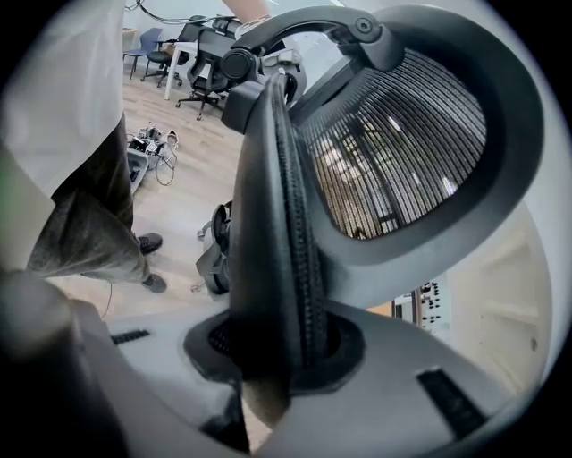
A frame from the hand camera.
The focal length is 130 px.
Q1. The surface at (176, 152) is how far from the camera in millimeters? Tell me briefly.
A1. Its depth is about 993 mm.

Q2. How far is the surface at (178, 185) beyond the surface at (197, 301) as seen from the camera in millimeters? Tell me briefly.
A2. By about 170 mm.

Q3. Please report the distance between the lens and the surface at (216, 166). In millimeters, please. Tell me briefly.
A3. I'd estimate 1221 mm.

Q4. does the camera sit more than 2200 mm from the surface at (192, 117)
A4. No

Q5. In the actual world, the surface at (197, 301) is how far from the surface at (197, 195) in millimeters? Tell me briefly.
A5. About 833 mm, straight-line.

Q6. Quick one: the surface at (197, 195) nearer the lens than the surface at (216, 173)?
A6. Yes

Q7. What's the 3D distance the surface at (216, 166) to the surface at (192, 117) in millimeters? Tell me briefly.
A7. It comes to 849 mm.

